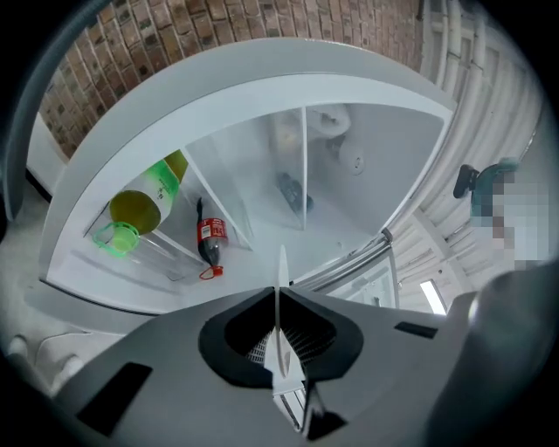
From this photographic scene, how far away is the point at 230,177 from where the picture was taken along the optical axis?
516 millimetres

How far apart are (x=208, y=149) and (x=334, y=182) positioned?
0.503 meters

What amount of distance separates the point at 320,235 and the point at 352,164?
26.3cm

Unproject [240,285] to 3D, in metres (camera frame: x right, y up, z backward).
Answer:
(-0.117, -0.209, -0.415)

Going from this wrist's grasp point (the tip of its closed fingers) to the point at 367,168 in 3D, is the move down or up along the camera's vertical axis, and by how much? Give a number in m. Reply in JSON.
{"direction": "up", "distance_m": 0.219}

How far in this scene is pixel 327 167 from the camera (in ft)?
1.678

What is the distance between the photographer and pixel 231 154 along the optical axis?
0.448m

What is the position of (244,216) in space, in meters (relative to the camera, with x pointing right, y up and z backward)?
(-0.131, 0.031, -0.559)

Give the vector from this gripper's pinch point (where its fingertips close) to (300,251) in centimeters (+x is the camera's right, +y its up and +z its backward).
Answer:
(7.7, -4.2, -33.3)

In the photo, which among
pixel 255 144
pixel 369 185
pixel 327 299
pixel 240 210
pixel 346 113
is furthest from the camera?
pixel 240 210

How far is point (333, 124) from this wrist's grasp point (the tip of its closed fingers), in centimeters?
37.5

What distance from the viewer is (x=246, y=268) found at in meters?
0.444

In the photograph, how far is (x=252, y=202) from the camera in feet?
1.967

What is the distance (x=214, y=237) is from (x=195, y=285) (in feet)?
0.746

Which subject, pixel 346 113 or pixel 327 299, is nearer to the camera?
pixel 327 299

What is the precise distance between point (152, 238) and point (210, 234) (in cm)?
23.7

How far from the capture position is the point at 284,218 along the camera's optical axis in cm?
52.3

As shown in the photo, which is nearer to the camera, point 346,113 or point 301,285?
point 346,113

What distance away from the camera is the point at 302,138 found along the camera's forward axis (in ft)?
0.701

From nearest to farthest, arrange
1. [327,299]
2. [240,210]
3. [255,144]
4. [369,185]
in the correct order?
[327,299], [369,185], [255,144], [240,210]

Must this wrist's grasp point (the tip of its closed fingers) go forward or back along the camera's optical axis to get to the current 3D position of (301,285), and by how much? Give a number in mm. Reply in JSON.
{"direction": "forward", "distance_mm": 274}

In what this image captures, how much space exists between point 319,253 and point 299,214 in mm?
168

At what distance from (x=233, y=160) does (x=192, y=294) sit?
1.769 ft

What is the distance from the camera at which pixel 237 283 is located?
16.58 inches

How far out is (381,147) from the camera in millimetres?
251

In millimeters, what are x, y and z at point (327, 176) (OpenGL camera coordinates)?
(231, 208, -538)
